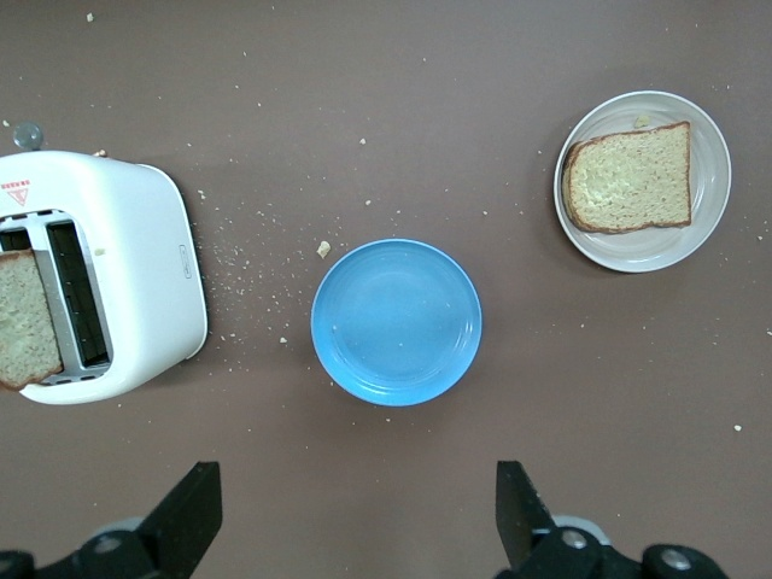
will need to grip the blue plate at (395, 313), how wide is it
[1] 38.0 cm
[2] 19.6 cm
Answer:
[2] 19.6 cm
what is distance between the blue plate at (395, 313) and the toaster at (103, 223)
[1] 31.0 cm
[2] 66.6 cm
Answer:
[1] 31.0 cm
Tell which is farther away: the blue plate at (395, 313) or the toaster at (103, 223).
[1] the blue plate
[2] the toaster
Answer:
[1] the blue plate
